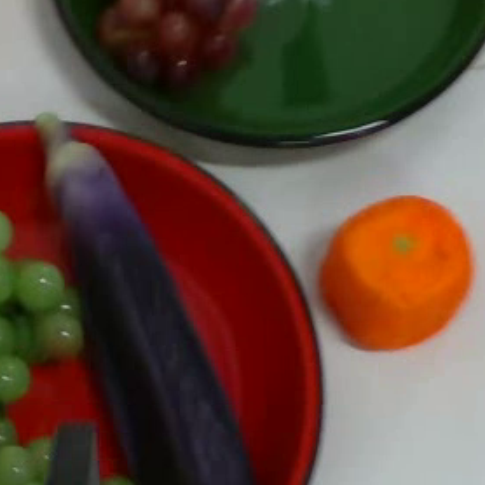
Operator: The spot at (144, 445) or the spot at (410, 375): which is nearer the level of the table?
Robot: The spot at (410, 375).
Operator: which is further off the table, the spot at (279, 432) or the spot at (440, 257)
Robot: The spot at (440, 257).
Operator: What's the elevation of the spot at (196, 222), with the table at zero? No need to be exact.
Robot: 20 millimetres.
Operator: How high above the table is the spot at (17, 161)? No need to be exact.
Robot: 26 millimetres.
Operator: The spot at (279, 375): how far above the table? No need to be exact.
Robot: 19 millimetres.
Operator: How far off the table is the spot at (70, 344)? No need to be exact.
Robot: 35 millimetres.
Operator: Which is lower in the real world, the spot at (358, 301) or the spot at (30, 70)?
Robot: The spot at (30, 70).
